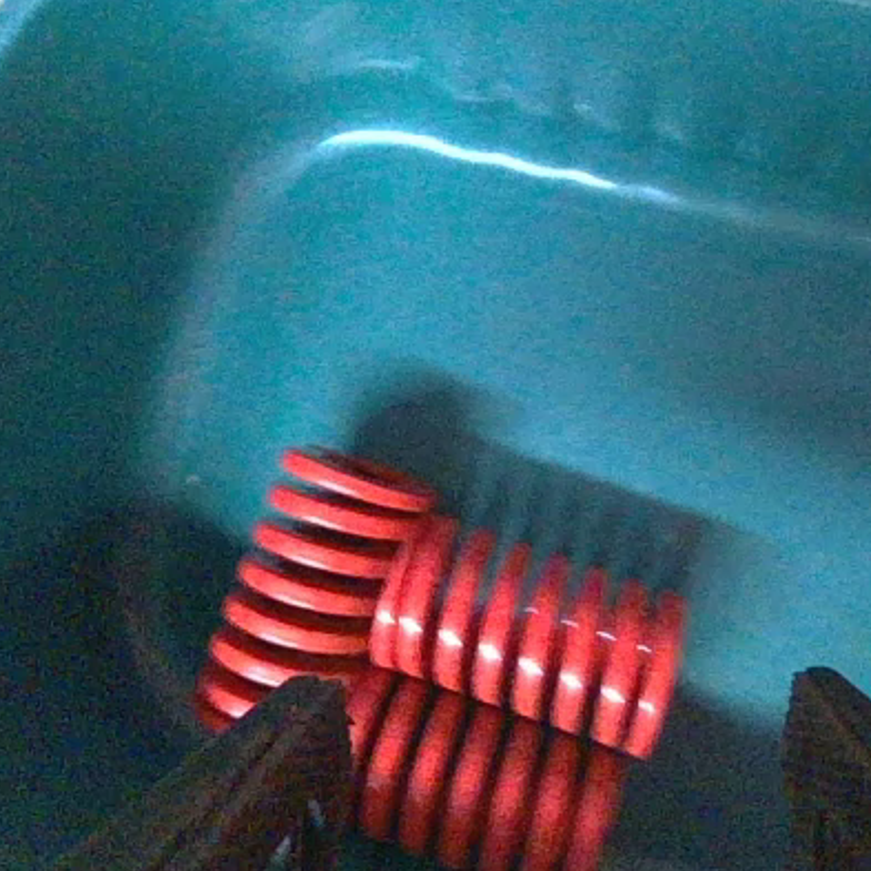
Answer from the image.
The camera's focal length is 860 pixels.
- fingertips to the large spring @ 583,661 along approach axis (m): 0.040
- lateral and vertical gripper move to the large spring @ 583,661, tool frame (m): right: 0.002, then down: 0.030
